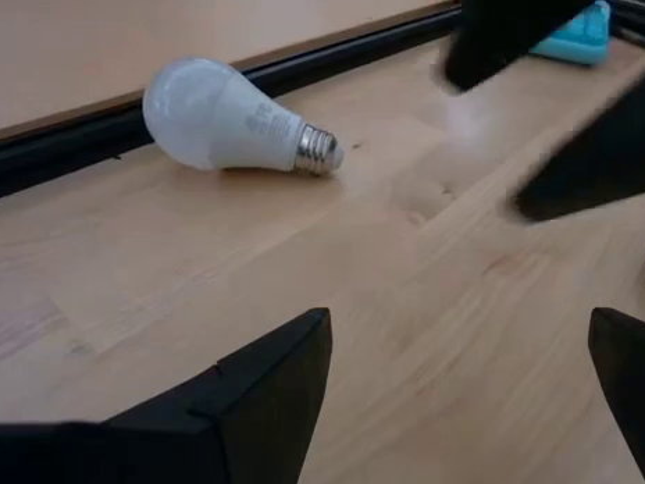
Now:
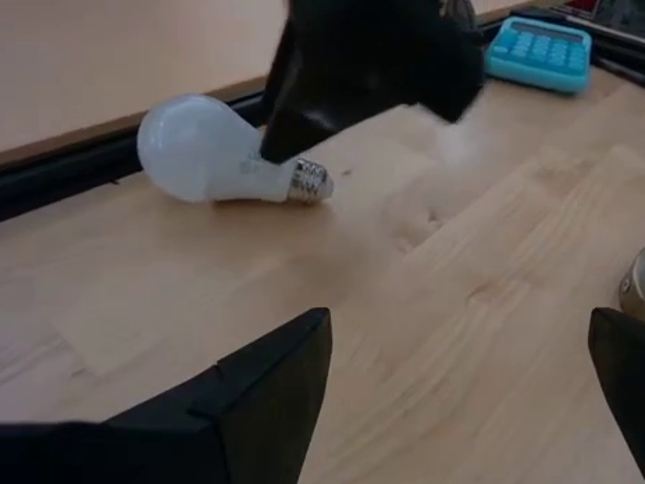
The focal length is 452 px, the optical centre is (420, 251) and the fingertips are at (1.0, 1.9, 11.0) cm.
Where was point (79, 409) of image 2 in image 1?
[80, 388]
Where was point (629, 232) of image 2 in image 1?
out of view
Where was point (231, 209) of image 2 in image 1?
[239, 180]
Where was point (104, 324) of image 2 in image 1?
[106, 299]
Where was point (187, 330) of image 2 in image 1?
[192, 305]
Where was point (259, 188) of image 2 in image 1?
[266, 155]
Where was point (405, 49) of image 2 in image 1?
out of view
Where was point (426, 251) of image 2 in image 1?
[439, 224]
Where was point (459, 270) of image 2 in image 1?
[474, 243]
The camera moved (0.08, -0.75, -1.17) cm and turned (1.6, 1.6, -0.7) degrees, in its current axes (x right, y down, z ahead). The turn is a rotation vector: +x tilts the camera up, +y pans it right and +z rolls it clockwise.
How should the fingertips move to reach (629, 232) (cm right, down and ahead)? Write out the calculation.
Same point in image 1: out of view, so can't triangulate
Depth by eye ~ 28.8 cm
Right of the camera = (x - centre x) * depth / focal length = (629 - 420) * 28.8 / 452 = 13.3 cm
Down from the camera = (y - centre y) * depth / focal length = (232 - 251) * 28.8 / 452 = -1.2 cm
From the fingertips = (right, down, depth) - fingertips = (13.3, -1.2, 28.8) - (1.0, 1.9, 11.0) = (12.3, -3.1, 17.8) cm
Between the fingers? no
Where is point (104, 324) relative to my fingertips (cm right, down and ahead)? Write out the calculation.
Same point in image 1: (106, 299)
Lens distortion: small
With the camera's turn undone = (106, 299) rotated by (-1.6, -1.6, 0.7) degrees = (85, 309)
Parallax in x = 85 - 104 = -19 px
Pixels from centre = 85 - 420 = -335 px
Depth = (focal length * move right - pixels from centre * move ahead) / parallax = (452 * 0.08 - (-335) * (-1.17)) / (-19) = (36.16 - 391.95) / (-19) = -355.79 / (-19) = 18.7 cm
Right of the camera = (x - centre x) * depth / focal length = (104 - 420) * 18.7 / 452 = -13.1 cm
Down from the camera = (y - centre y) * depth / focal length = (324 - 251) * 18.7 / 452 = 3.0 cm
From the fingertips = (right, down, depth) - fingertips = (-13.1, 3.0, 18.7) - (1.0, 1.9, 11.0) = (-14.1, 1.1, 7.7) cm
Between the fingers? no
